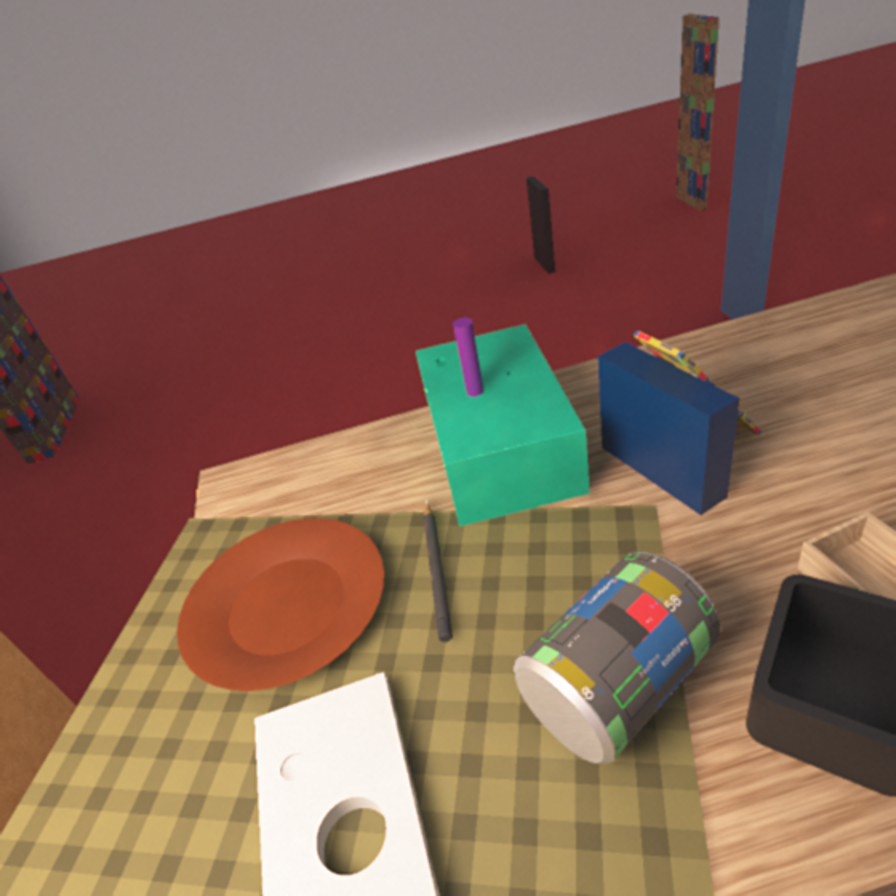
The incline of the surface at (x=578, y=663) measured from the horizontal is 6°.
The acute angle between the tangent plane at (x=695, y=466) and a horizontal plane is 90°.
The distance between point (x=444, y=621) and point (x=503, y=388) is 21 centimeters.
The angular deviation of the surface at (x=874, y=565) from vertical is 90°.
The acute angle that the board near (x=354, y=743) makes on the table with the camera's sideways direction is 74°.
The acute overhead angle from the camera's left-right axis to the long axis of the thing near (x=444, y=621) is 83°.
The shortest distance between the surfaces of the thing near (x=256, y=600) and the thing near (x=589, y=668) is 12 centimeters.
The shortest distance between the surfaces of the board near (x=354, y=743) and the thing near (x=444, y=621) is 5 centimeters.
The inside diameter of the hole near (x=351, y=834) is 4 centimeters.
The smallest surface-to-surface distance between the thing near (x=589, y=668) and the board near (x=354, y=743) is 8 centimeters.
